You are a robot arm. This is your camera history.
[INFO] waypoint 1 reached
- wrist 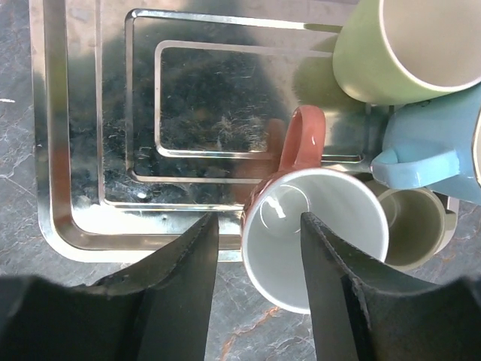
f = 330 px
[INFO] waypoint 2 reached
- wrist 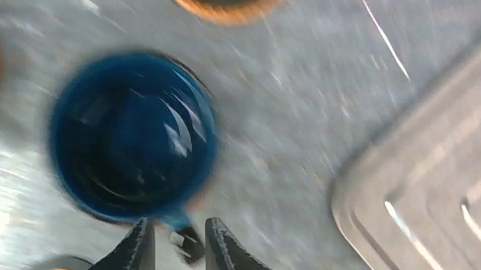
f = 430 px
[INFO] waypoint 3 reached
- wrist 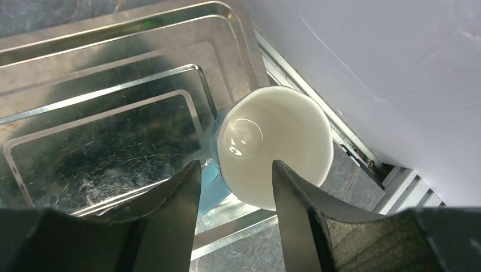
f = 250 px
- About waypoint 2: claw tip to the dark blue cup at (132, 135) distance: 15.6 cm
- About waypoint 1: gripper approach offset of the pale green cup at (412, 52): 14.4 cm
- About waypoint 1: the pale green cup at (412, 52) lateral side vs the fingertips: right
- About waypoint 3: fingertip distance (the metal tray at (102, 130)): 16.5 cm
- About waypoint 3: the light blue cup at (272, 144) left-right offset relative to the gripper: 2.8 cm right
